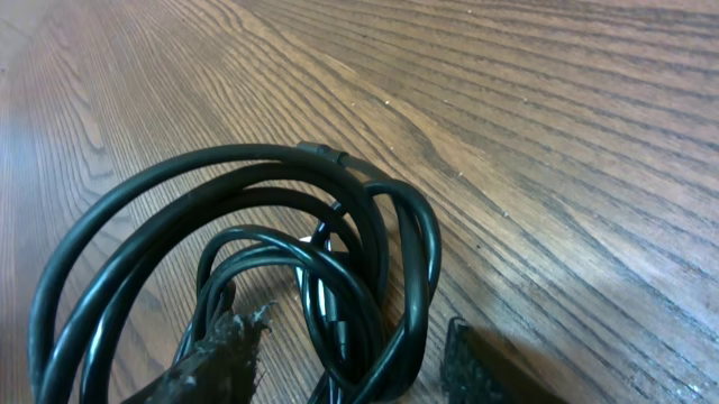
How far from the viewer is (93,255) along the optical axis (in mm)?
250

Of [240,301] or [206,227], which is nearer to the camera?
[240,301]

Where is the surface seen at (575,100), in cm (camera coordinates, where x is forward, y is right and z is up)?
(13.4, 8.1, 3.7)

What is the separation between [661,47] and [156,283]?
256 millimetres

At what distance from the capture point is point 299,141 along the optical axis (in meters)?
0.195

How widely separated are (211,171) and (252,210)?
0.168 feet

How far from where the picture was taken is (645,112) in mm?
122

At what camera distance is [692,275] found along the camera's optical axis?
0.101 m

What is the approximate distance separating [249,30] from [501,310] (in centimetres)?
24.9

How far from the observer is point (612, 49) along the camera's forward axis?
135mm

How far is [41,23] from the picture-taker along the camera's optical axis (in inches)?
23.10

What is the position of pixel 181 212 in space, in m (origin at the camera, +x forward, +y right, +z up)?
(0.102, -0.049, -0.004)

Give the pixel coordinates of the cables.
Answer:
[428, 253]

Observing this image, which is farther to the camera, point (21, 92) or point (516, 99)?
point (21, 92)

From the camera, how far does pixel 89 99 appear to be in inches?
14.31

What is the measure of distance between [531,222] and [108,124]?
1.143 feet

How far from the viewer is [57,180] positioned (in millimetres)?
327

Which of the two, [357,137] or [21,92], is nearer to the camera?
[357,137]
